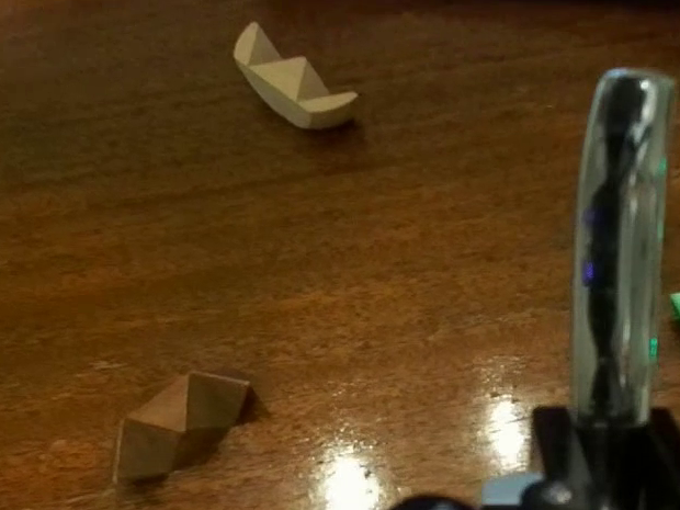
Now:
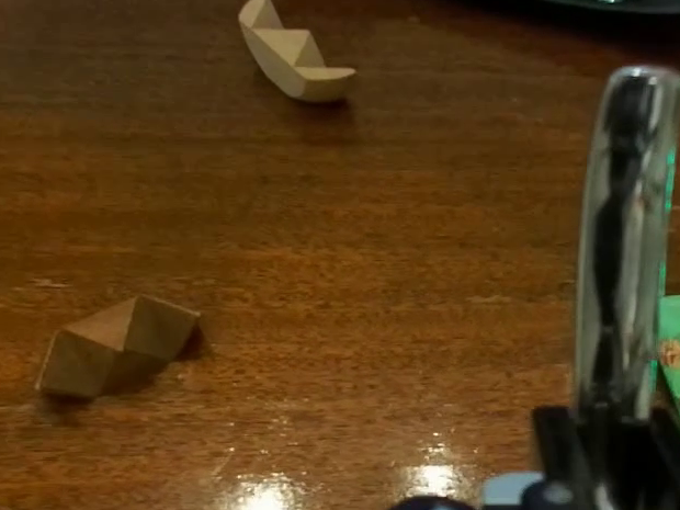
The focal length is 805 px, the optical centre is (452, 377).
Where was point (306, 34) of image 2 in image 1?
[303, 61]
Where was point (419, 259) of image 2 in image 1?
[449, 282]
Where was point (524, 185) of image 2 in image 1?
[544, 183]
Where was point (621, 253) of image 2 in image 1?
moved
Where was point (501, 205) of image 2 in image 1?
[523, 209]
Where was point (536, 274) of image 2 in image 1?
[567, 279]
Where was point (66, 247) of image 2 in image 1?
[114, 325]
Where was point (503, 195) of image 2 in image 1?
[524, 198]
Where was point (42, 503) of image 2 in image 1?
out of view
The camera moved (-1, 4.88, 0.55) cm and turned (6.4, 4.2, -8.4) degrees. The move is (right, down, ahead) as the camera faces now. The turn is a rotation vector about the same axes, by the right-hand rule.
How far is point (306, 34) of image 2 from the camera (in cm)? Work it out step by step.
Same point in image 1: (303, 61)
Lens distortion: small
With the camera's turn undone = (303, 61) rotated by (-6.4, -4.2, 8.4) degrees = (289, 135)
Disparity in y = 135 - 34 = 101 px
Pixels from centre = 135 - 377 = -242 px
Depth = (focal length * move down - pixels from centre * move ahead) / disparity = (805 * 4.88 - (-242) * 0.55) / 101 = (3928.4 - (-133.1)) / 101 = 4061.5 / 101 = 40.2 cm
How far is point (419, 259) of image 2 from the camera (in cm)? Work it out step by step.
Same point in image 1: (449, 282)
Lens distortion: small
With the camera's turn undone = (449, 282) rotated by (-6.4, -4.2, 8.4) degrees = (398, 368)
Disparity in y = 368 - 259 = 109 px
Pixels from centre = 368 - 377 = -9 px
Depth = (focal length * move down - pixels from centre * move ahead) / disparity = (805 * 4.88 - (-9) * 0.55) / 109 = (3928.4 - (-4.95)) / 109 = 3933.35 / 109 = 36.1 cm
